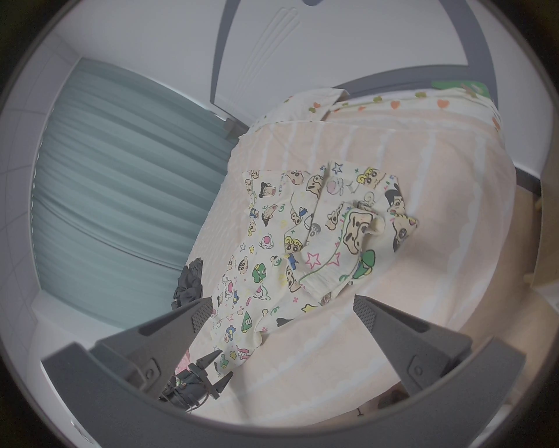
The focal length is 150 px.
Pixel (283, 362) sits 20.7 cm from the camera.
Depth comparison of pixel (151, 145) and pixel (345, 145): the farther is pixel (151, 145).
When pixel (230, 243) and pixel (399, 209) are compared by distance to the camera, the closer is pixel (399, 209).
